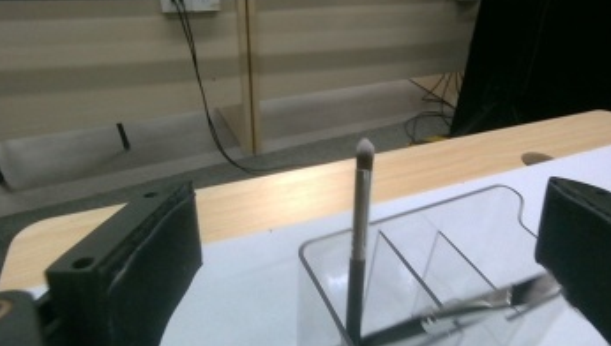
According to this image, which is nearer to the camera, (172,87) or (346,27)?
(172,87)

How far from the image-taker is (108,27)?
1.147m

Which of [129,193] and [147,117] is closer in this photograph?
[147,117]

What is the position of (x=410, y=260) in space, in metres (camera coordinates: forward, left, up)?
(0.197, -0.055, -0.046)

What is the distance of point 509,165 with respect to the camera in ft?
1.468

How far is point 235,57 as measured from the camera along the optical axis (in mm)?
1357

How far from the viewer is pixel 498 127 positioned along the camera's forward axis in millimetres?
1433

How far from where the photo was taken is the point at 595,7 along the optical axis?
3.511 feet

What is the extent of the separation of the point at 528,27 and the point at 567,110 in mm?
313

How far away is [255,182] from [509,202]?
25.9 centimetres

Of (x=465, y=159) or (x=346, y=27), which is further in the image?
(x=346, y=27)

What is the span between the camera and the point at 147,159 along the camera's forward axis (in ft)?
5.286

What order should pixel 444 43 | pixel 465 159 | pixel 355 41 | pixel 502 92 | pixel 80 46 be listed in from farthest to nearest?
pixel 444 43, pixel 355 41, pixel 502 92, pixel 80 46, pixel 465 159

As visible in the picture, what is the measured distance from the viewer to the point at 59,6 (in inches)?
42.31

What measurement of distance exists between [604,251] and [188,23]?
1314 millimetres

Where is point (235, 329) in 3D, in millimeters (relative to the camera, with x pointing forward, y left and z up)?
(243, 43, -98)

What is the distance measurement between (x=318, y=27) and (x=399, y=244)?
137.5 centimetres

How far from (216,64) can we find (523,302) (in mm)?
1325

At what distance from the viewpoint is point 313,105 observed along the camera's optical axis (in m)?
2.058

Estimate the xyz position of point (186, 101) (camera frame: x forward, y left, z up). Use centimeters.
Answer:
(136.3, 41.2, 24.9)

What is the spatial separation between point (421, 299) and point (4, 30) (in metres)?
1.297

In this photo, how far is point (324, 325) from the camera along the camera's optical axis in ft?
0.503

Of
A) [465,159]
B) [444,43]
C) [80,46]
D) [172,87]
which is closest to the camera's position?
[465,159]
